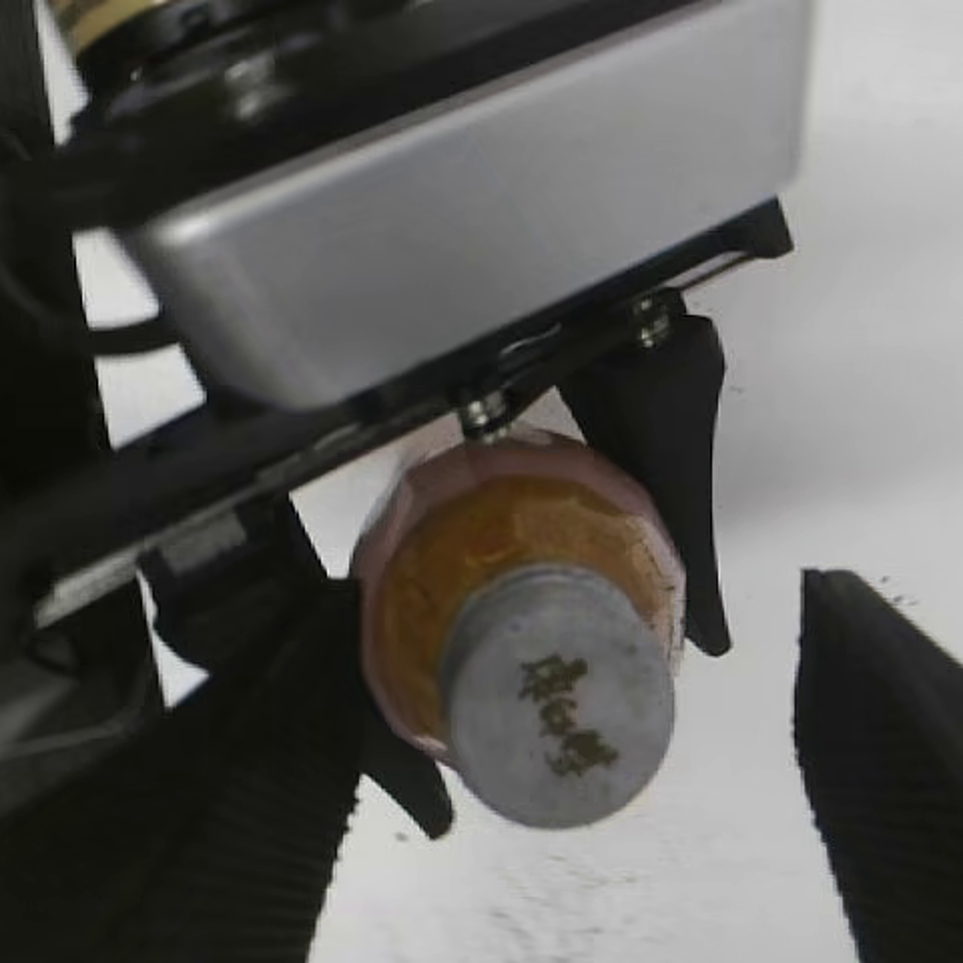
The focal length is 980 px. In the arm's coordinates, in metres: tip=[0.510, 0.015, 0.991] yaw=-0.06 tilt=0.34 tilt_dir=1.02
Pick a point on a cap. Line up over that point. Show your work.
Cap: pixel (558, 695)
Where the gripper would land: (589, 651)
Gap right in the picture ≈ -0.004 m
Gap up in the picture ≈ -0.004 m
Picture right, in the arm's axes = (cos(yaw), sin(yaw)) = (cos(-0.06), sin(-0.06)) = (0.998, -0.060)
Picture up, in the arm's axes = (-sin(yaw), cos(yaw)) = (0.060, 0.998)
Move = gap right * picture right + gap up * picture up = -0.004 * (0.998, -0.060) + (-0.004) * (0.060, 0.998) = (-0.004, -0.004) m
Target = tip + move = (0.510, 0.015) + (-0.004, -0.004) = (0.506, 0.011) m
Distance to move = sqrt((-0.004)^2 + (-0.004)^2) = 0.006 m
Already lined up (within 0.02 m)? 0.006 < 0.02, so yes
